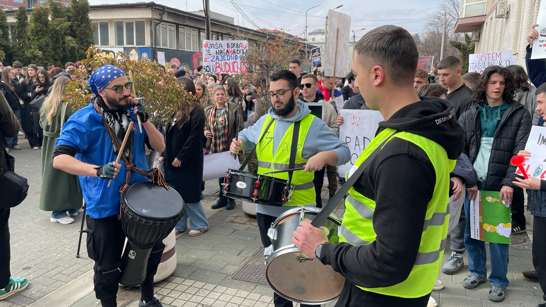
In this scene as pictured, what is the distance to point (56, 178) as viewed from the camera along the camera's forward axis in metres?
5.66

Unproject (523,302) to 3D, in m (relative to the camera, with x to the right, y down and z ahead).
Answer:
(2.41, 1.43, 3.77)

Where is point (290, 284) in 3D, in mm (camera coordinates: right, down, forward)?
(98, 756, 2266)

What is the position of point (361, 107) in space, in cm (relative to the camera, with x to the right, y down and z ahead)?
(138, -72, 615)

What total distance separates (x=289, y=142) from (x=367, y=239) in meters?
1.81

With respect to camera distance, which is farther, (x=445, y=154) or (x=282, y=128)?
(x=282, y=128)

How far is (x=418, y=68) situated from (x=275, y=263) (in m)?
5.06

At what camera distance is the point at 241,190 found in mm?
3207

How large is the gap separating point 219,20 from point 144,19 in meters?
8.19

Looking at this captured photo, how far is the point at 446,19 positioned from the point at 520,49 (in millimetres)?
40778

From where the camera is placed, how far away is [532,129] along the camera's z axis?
350 centimetres

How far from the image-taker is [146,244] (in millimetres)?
3072

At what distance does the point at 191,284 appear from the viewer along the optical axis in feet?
13.7

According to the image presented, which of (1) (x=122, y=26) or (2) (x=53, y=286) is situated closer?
(2) (x=53, y=286)

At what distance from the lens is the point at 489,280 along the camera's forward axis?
4.01m

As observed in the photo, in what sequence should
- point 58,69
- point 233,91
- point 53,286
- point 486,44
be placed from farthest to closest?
point 486,44
point 58,69
point 233,91
point 53,286

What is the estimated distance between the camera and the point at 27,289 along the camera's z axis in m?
4.09

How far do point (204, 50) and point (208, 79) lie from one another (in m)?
1.11

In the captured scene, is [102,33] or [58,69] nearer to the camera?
[58,69]

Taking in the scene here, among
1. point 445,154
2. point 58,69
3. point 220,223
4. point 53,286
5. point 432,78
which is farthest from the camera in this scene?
point 432,78

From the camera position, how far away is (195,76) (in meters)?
15.0

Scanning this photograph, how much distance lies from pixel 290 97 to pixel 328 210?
6.13 ft

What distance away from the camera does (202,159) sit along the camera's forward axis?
221 inches
